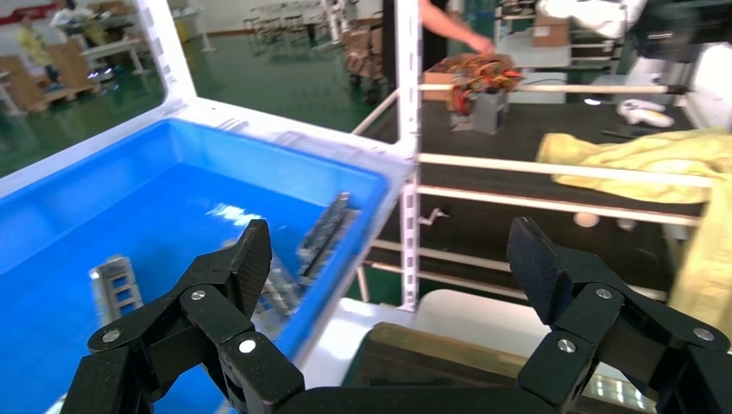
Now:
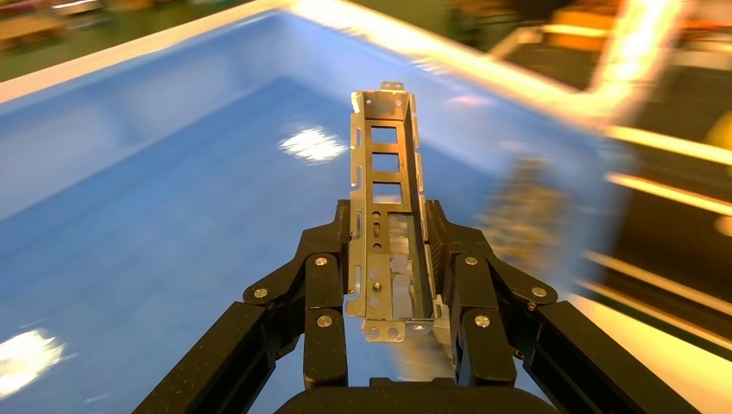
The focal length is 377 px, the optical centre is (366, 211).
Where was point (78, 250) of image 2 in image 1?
[28, 307]
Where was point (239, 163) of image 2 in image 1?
[146, 230]
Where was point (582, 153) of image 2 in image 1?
[370, 184]
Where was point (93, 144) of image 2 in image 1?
[31, 235]
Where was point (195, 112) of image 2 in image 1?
[109, 201]
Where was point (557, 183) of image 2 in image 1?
[361, 205]
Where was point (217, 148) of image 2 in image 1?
[129, 223]
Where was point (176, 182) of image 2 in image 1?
[99, 251]
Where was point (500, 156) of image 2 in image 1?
[328, 194]
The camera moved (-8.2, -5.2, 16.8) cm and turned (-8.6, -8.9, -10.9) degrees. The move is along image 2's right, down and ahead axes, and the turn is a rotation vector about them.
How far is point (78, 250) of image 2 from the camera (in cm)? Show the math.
Match in image 1: (28, 307)
Lens distortion: small
With the camera's turn undone = (28, 307) rotated by (8.6, 8.9, 10.9) degrees = (120, 190)
Disparity in y = 190 - 250 = -60 px
Pixels from centre = 190 - 211 = -21 px
Depth = (focal length * move down - pixels from centre * move ahead) / disparity = (377 * (-5.2) - (-21) * 16.8) / (-60) = (-1960.4 - (-352.8)) / (-60) = -1607.6 / (-60) = 26.8 cm
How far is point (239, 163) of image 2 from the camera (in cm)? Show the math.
Match in image 1: (146, 230)
Lens distortion: small
With the camera's turn undone = (146, 230) rotated by (8.6, 8.9, 10.9) degrees = (222, 140)
Disparity in y = 140 - 163 = -23 px
Pixels from centre = 140 - 211 = -71 px
Depth = (focal length * move down - pixels from centre * move ahead) / disparity = (377 * (-5.2) - (-71) * 16.8) / (-23) = (-1960.4 - (-1192.8)) / (-23) = -767.6 / (-23) = 33.4 cm
